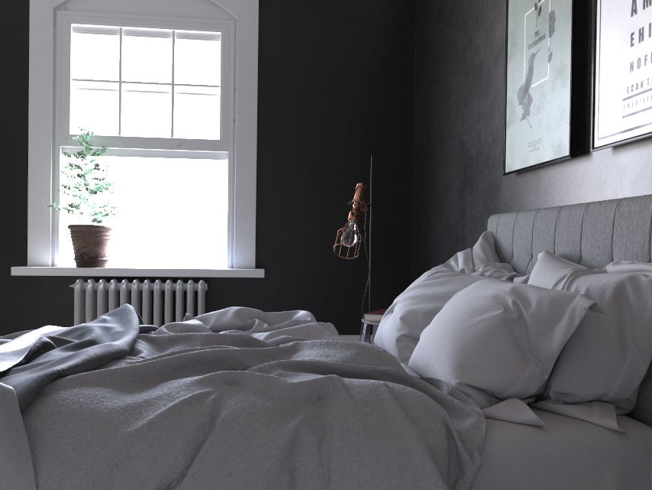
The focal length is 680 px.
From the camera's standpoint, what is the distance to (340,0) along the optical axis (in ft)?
19.7

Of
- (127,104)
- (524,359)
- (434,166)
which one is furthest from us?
(127,104)

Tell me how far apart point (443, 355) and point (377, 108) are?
4.09 metres

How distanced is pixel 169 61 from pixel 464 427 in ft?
15.3

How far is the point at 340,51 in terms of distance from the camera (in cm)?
600

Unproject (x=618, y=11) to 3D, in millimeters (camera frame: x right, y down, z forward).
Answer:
(1134, -904, 2619)

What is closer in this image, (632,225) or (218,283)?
(632,225)

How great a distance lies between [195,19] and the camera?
5.75 metres

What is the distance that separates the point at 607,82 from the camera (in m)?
2.69

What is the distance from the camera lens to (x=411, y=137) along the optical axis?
6.08 m

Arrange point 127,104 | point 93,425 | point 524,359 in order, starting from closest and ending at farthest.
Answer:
point 93,425
point 524,359
point 127,104

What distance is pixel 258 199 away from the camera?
5915mm

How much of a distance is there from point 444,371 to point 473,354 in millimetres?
114

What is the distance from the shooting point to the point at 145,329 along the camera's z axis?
3.15 m

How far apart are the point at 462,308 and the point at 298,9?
431 centimetres

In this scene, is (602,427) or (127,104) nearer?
(602,427)

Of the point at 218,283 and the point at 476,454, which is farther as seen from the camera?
the point at 218,283

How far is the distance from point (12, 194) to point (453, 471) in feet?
16.2

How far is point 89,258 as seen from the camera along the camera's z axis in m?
5.47

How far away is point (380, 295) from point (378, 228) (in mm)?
594

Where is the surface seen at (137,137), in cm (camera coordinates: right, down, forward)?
(-157, -89, 569)

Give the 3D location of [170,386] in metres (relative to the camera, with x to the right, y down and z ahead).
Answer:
(-0.47, 0.43, 2.05)

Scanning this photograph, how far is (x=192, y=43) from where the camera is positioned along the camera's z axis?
5770 millimetres
